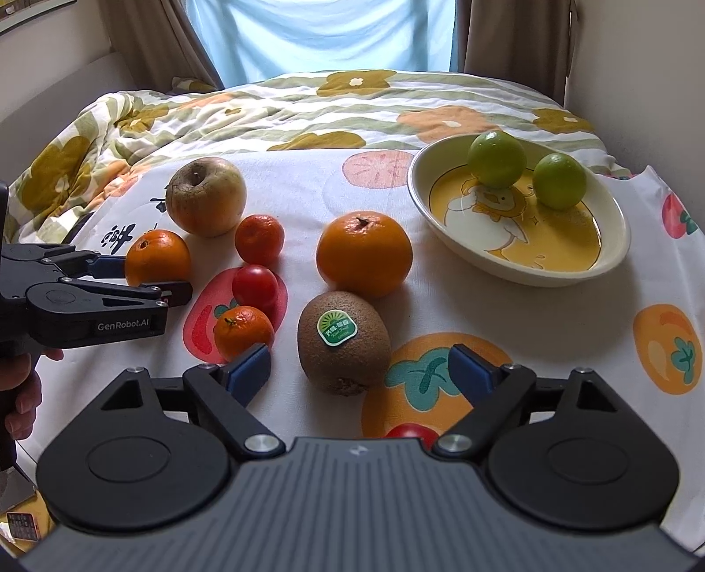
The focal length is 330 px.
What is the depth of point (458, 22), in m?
1.064
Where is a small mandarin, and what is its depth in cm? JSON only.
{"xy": [243, 330], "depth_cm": 17.6}
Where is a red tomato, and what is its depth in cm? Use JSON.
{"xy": [256, 286], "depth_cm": 20.7}
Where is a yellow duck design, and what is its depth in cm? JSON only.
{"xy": [506, 213], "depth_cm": 26.0}
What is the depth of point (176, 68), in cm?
131.4
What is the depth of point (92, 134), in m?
0.722
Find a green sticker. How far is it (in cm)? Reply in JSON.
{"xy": [340, 337], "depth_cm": 14.8}
